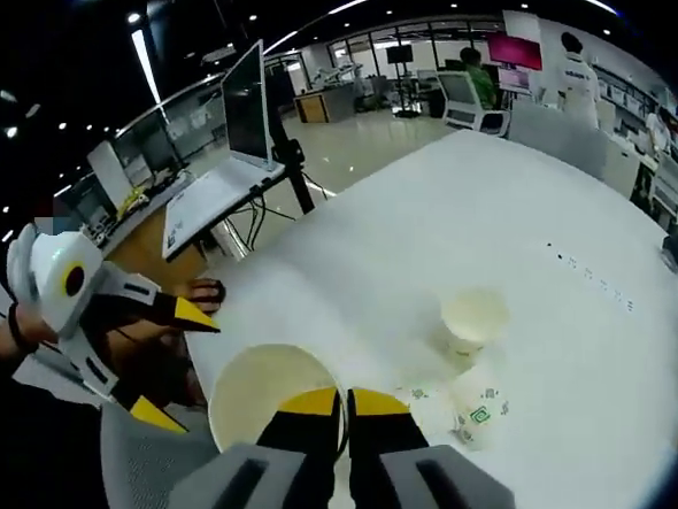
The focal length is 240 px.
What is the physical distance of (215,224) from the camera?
38.0 centimetres

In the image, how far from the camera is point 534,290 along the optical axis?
0.284 metres

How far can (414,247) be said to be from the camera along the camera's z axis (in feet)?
1.335

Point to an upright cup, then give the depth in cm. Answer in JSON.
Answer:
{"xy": [472, 318], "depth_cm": 20.7}

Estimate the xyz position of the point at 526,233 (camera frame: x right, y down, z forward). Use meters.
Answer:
(0.364, -0.047, 0.367)

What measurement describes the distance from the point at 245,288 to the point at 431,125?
375.9 centimetres

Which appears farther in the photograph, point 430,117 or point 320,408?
point 430,117

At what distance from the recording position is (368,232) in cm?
46.5

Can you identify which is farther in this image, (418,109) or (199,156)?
(199,156)

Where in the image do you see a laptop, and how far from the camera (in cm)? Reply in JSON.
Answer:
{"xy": [225, 171], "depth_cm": 51.6}

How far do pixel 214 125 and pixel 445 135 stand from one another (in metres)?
5.065

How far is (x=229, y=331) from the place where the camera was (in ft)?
1.200

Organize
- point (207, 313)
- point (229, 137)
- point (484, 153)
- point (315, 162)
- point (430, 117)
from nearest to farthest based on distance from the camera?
point (207, 313), point (229, 137), point (484, 153), point (315, 162), point (430, 117)

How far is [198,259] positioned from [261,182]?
156.9cm

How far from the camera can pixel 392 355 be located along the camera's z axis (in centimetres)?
28.0

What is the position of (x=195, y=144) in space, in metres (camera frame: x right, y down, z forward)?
(-3.420, -2.711, 4.655)

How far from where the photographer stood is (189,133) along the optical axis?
443.3cm

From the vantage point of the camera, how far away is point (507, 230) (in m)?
0.386

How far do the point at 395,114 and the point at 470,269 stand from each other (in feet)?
14.446
